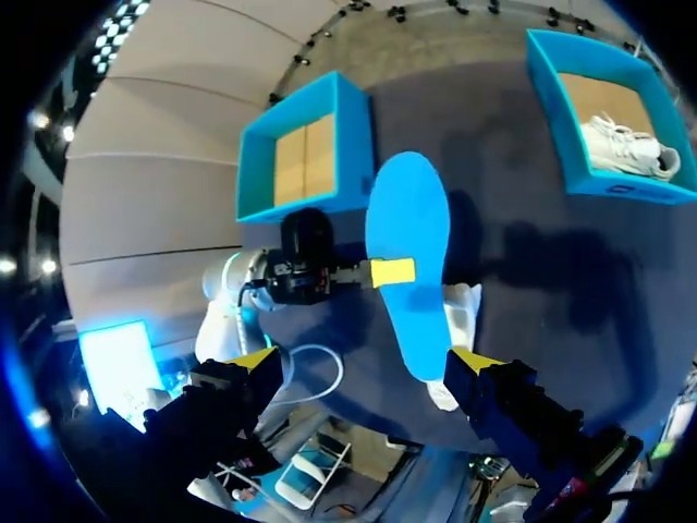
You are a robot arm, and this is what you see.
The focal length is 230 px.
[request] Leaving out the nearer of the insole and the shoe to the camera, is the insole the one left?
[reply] no
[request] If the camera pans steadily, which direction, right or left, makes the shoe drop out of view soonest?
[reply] left
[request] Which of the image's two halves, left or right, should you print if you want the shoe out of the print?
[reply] left
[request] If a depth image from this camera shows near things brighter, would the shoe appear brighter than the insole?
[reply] no
